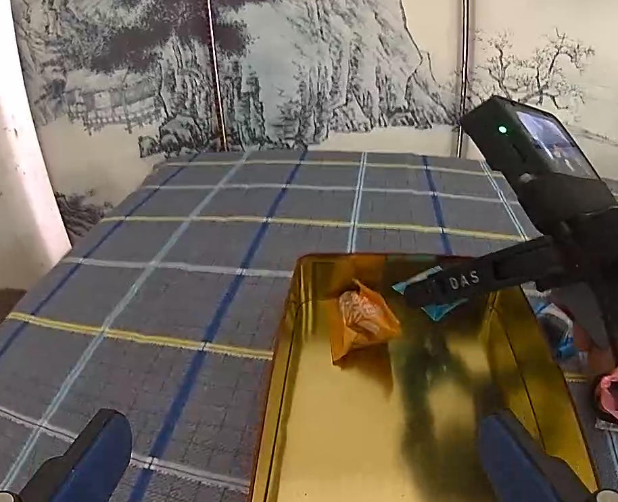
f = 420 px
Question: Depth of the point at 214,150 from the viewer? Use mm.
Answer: 864 millimeters

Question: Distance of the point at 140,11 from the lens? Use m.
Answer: 0.70 meters

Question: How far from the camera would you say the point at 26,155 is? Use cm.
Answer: 88 centimeters

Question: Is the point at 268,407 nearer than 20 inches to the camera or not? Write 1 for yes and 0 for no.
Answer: 1

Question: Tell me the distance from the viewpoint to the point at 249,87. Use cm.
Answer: 79 centimeters

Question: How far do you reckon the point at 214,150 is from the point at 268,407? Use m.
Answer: 0.74 meters

